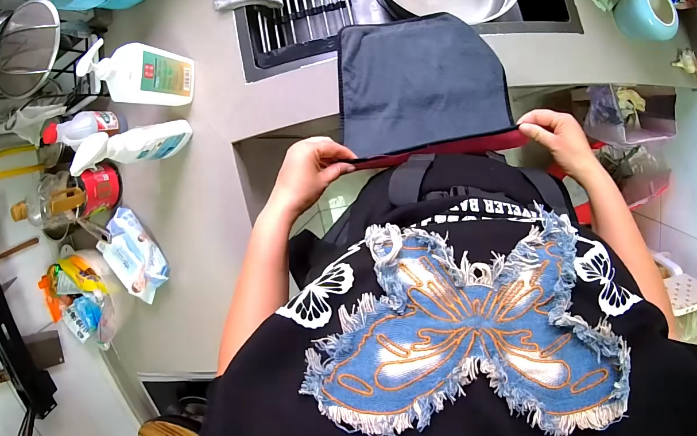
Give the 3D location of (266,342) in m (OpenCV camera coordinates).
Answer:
(-0.054, 0.080, 0.215)

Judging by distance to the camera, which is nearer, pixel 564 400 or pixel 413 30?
pixel 564 400

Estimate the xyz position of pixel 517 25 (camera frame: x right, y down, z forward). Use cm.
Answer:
(31.0, -37.1, 53.9)

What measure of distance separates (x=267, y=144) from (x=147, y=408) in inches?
34.64

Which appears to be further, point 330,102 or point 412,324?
point 330,102

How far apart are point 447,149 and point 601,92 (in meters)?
0.467

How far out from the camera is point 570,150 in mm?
394

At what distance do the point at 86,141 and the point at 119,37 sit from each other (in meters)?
0.408

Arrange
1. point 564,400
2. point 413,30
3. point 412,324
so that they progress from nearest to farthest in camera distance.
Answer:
point 564,400 < point 412,324 < point 413,30

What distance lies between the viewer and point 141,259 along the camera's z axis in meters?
0.675

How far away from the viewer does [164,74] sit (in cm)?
52.7

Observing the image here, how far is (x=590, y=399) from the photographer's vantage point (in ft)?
0.414

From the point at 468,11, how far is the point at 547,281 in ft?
2.479

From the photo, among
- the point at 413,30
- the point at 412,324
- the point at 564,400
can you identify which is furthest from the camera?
the point at 413,30

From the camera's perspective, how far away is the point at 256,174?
0.870 metres

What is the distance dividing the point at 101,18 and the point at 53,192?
0.422 m

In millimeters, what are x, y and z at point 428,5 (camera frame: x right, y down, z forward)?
(178, -499, 700)

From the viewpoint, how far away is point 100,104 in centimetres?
65.7

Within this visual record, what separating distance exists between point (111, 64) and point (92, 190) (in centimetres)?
30.4

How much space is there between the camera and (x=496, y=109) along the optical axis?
22.02 inches

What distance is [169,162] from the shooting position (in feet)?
2.254

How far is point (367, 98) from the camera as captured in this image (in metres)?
0.600

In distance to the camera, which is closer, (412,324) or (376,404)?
(376,404)
